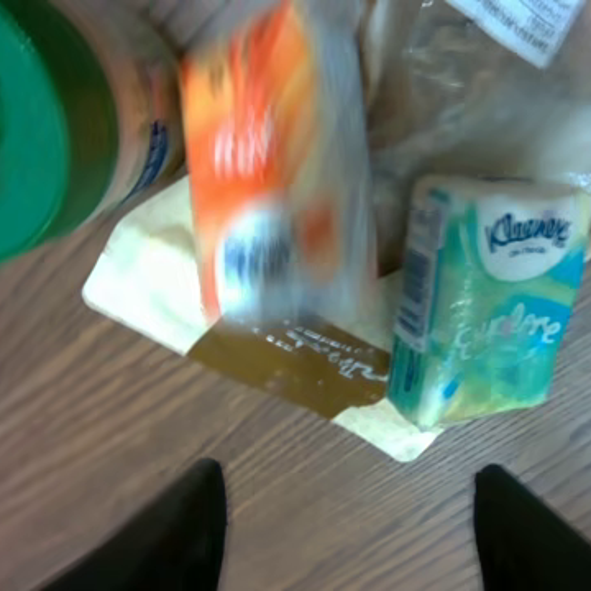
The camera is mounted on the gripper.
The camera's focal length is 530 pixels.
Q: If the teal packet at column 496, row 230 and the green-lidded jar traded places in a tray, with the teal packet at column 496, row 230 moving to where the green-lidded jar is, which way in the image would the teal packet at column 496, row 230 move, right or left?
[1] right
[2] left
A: 2
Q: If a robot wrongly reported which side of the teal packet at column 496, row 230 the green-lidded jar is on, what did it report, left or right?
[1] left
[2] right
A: 2
